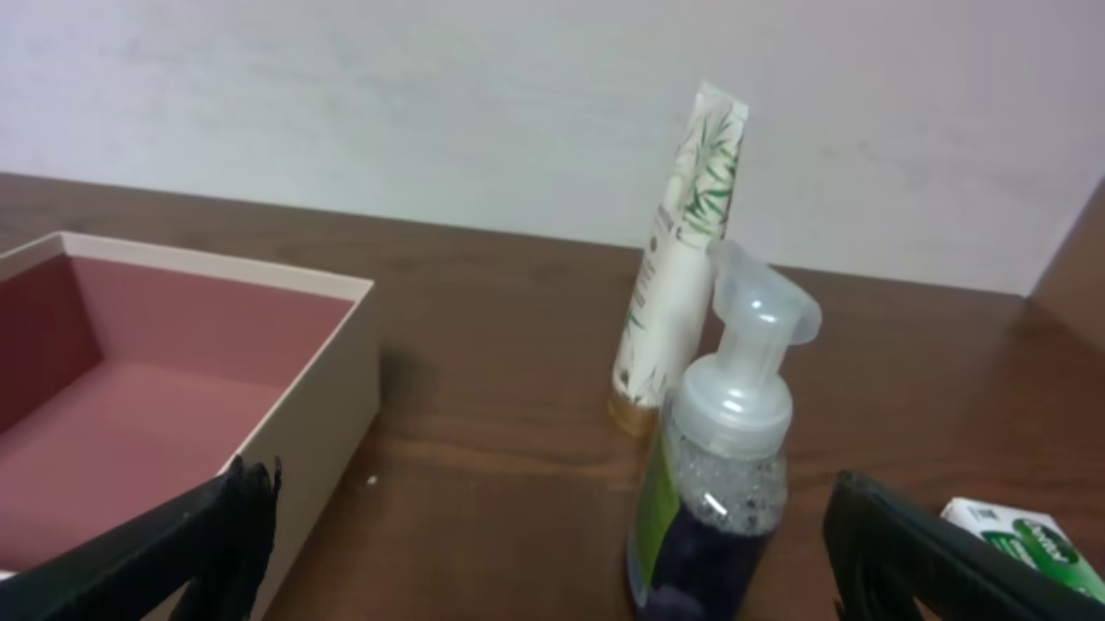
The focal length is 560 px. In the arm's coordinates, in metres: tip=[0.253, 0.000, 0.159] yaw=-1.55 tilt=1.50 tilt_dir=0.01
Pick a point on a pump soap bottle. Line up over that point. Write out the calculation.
Pump soap bottle: pixel (715, 466)
Going straight down, the gripper lands: below the image
Gap right in the image ≈ 0.062 m
Gap up in the image ≈ 0.076 m
Image right, in the arm's axes = (cos(yaw), sin(yaw)) = (cos(-1.55), sin(-1.55)) = (0.021, -1.000)
Image up, in the arm's axes = (-sin(yaw), cos(yaw)) = (1.000, 0.021)
Move = gap right · image right + gap up · image up = 0.062 · (0.021, -1.000) + 0.076 · (1.000, 0.021) = (0.077, -0.060) m
New position = tip + move = (0.253, 0.000) + (0.077, -0.060) = (0.330, -0.060) m
Distance to move = √(0.077² + (-0.060)²) = 0.098 m
Lined up before the move (within 0.02 m)? 0.098 ≥ 0.02, so no
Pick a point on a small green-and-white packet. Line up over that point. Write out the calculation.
Small green-and-white packet: pixel (1019, 535)
Going straight down, the gripper lands: below the image
Gap right in the image ≈ 0.250 m
Gap up in the image ≈ 0.128 m
Image right, in the arm's axes = (cos(yaw), sin(yaw)) = (cos(-1.55), sin(-1.55)) = (0.021, -1.000)
Image up, in the arm's axes = (-sin(yaw), cos(yaw)) = (1.000, 0.021)
Move = gap right · image right + gap up · image up = 0.250 · (0.021, -1.000) + 0.128 · (1.000, 0.021) = (0.133, -0.247) m
New position = tip + move = (0.253, 0.000) + (0.133, -0.247) = (0.386, -0.247) m
Distance to move = √(0.133² + (-0.247)²) = 0.281 m
Lined up before the move (within 0.02 m)? 0.281 ≥ 0.02, so no
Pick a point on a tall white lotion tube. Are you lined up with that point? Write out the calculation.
Tall white lotion tube: pixel (679, 259)
Going straight down, the gripper lands: below the image
Gap right in the image ≈ 0.071 m
Gap up in the image ≈ 0.205 m
Image right, in the arm's axes = (cos(yaw), sin(yaw)) = (cos(-1.55), sin(-1.55)) = (0.021, -1.000)
Image up, in the arm's axes = (-sin(yaw), cos(yaw)) = (1.000, 0.021)
Move = gap right · image right + gap up · image up = 0.071 · (0.021, -1.000) + 0.205 · (1.000, 0.021) = (0.206, -0.067) m
New position = tip + move = (0.253, 0.000) + (0.206, -0.067) = (0.459, -0.067) m
Distance to move = √(0.206² + (-0.067)²) = 0.217 m
Lined up (within 0.02 m)? 0.217 ≥ 0.02, so no
